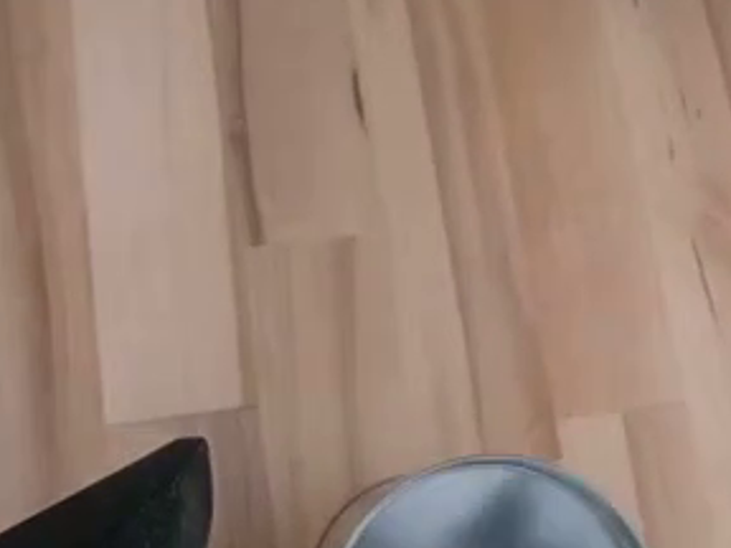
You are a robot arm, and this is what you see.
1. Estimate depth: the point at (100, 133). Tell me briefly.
Roughly 27.8cm.
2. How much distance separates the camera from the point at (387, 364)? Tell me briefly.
Close to 26.4cm.
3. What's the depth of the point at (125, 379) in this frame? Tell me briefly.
Approximately 25.6cm.
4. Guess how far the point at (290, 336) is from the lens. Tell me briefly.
It's 26.4cm away.
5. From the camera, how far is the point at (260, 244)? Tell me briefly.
27.2cm, roughly.
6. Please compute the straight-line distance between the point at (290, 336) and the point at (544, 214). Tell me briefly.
Close to 9.7cm.
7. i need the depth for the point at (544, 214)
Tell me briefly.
It's roughly 28.4cm from the lens.
